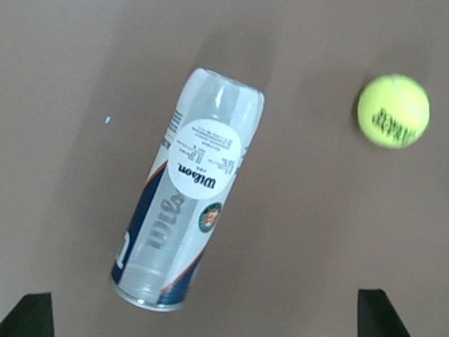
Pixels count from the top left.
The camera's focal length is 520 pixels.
How far is the can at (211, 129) from where the fingertips are? I need it in mm. No need to be exact. 279 millimeters.
